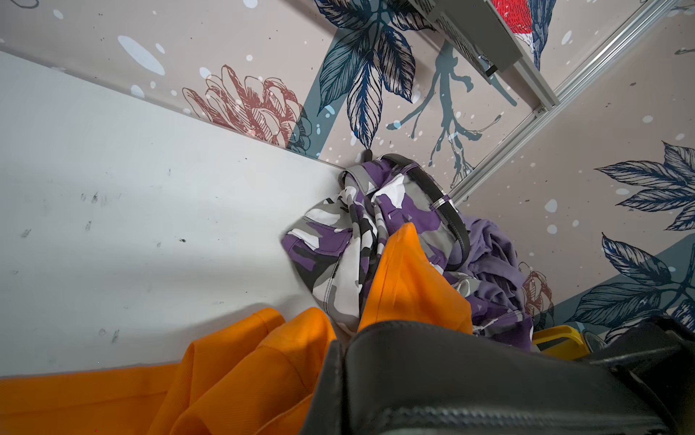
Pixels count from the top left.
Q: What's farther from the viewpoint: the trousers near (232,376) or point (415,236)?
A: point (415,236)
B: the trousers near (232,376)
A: A
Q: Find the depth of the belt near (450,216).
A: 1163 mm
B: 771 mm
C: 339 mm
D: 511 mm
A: D
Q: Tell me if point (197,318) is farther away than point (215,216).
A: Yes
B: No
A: B
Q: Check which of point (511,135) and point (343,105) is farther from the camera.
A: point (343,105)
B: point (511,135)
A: B
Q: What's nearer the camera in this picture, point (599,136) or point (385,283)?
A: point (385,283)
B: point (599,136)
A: A
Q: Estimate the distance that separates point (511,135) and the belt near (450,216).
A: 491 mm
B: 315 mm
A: A
